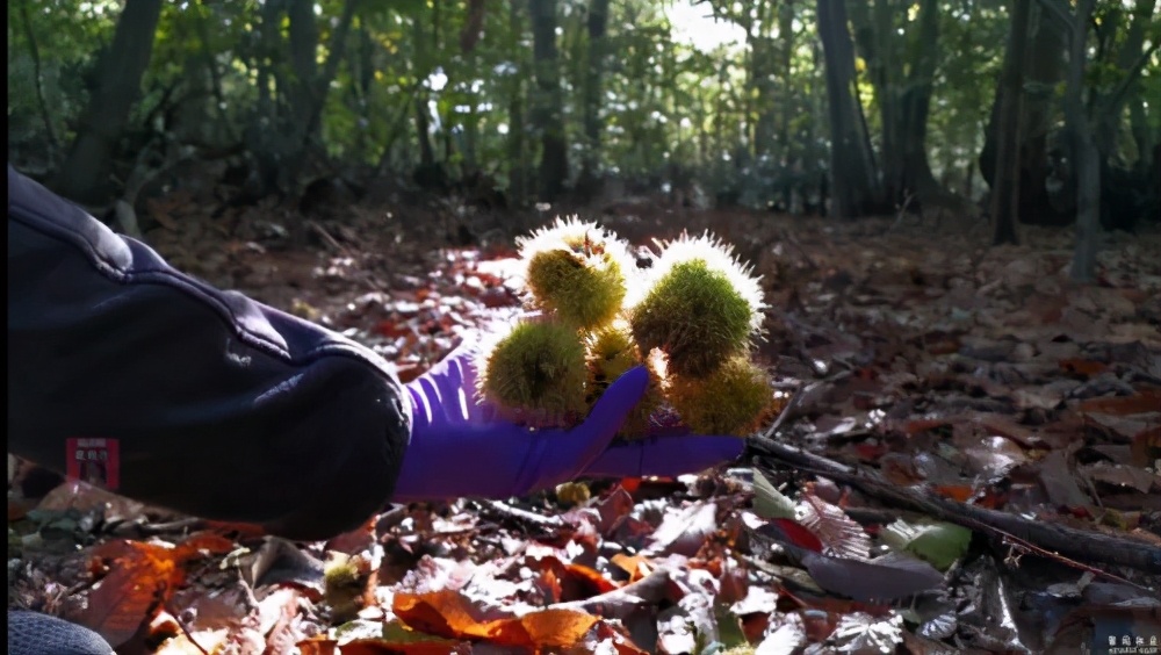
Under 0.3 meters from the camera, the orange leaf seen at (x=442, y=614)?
no
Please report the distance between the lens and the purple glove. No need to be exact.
The depth is 0.77 meters.
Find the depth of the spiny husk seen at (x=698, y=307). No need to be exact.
The camera is 0.68 meters from the spiny husk seen at (x=698, y=307).
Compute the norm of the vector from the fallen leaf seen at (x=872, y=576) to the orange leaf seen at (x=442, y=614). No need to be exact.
Approximately 0.23 meters.
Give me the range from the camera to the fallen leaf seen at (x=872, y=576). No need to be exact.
It's roughly 0.69 meters from the lens.
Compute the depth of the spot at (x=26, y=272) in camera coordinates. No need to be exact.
The depth is 0.68 meters.
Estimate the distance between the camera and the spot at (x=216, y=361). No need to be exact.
Close to 0.72 meters.
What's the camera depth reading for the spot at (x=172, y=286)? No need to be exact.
Depth: 0.71 meters.
